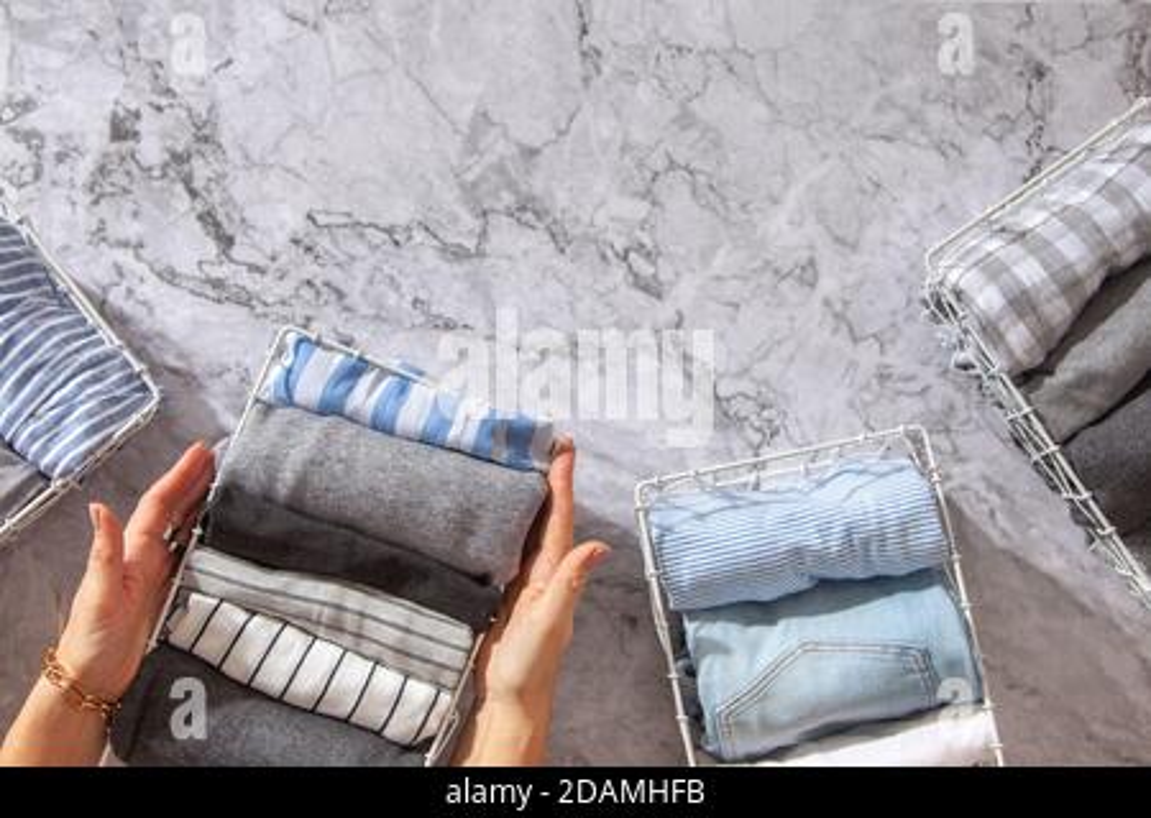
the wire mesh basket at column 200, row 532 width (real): 0.25 meters.
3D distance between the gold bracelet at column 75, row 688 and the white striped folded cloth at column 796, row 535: 0.49 meters.
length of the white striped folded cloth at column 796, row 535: 0.20 meters.
